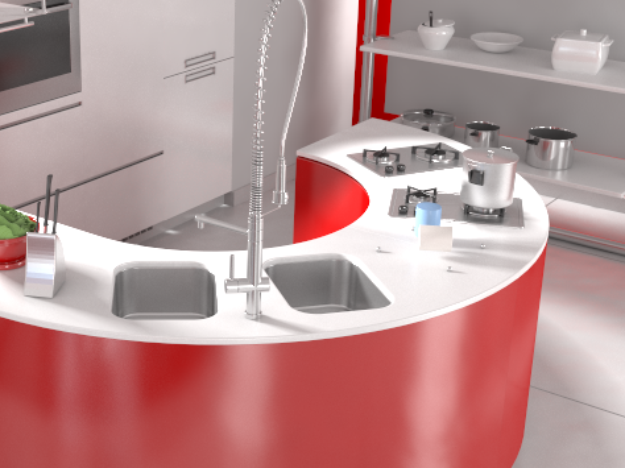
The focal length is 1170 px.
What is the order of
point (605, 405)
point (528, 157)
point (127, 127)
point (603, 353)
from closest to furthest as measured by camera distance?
point (605, 405), point (603, 353), point (127, 127), point (528, 157)

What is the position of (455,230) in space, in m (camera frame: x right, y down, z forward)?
(0.47, -0.01, 4.00)

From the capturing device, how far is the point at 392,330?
333 cm

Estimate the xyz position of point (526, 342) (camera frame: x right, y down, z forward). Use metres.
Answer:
(0.69, 0.35, 3.94)

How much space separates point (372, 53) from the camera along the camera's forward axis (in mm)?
6618

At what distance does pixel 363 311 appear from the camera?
3371mm

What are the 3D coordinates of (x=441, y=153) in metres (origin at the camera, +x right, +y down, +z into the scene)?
(0.50, -0.32, 4.69)

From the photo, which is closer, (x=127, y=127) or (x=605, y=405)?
(x=605, y=405)

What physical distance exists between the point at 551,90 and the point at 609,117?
0.34 meters

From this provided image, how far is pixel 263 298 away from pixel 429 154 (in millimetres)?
1488

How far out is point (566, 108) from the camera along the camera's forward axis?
254 inches

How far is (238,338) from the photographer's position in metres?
3.18

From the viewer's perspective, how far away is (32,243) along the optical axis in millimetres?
3338

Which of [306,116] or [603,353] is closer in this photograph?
[603,353]

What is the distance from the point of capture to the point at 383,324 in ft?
10.9

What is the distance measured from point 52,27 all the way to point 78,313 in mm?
2185

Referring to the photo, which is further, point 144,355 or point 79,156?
point 79,156

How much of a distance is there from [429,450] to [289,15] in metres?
3.64

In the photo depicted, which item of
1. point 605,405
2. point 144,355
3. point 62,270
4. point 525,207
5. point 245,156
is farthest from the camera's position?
point 245,156

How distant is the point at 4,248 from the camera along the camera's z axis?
3.45m

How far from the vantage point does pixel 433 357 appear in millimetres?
3465

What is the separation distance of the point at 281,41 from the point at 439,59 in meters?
1.00

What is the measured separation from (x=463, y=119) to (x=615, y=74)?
1.09 m
